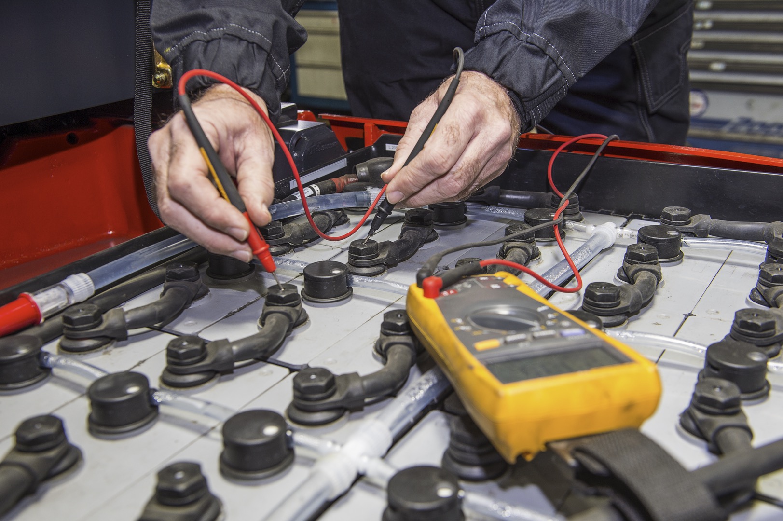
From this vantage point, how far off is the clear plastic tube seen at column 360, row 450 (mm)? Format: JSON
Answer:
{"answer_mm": 571}
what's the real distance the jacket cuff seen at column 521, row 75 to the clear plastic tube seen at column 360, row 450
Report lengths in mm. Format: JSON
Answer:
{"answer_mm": 443}
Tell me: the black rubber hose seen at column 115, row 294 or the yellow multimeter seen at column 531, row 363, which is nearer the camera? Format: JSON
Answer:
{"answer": "yellow multimeter"}
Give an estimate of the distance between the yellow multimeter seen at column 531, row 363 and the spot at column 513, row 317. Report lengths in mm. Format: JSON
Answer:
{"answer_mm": 60}
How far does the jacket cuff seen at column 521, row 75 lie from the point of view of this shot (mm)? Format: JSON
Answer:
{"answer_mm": 873}
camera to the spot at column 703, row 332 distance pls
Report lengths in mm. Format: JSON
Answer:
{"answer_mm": 724}
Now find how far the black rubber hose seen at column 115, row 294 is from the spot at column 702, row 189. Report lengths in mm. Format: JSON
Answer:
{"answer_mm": 571}
